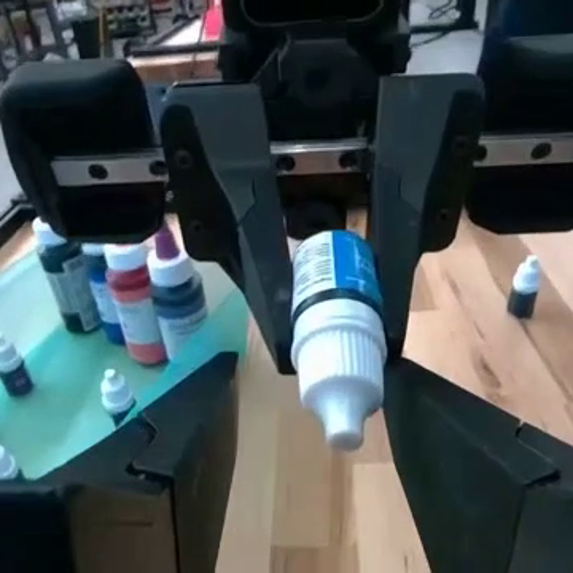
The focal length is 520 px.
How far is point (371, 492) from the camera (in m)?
0.279
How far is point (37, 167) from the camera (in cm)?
15.9
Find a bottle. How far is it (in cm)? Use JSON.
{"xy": [339, 344], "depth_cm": 8.7}
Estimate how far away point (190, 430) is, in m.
0.070
